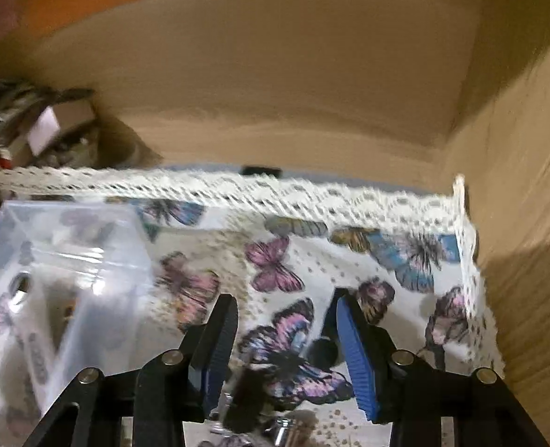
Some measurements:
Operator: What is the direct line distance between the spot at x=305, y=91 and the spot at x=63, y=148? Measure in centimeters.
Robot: 29.0 centimeters
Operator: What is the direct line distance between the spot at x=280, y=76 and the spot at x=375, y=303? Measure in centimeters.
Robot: 22.4 centimeters
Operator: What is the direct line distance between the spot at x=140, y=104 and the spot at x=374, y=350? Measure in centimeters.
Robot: 34.9 centimeters
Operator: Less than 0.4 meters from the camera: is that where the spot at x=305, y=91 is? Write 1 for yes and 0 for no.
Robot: 1
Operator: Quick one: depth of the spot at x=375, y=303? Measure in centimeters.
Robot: 20.0 centimeters
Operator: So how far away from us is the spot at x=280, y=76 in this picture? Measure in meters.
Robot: 0.260 meters
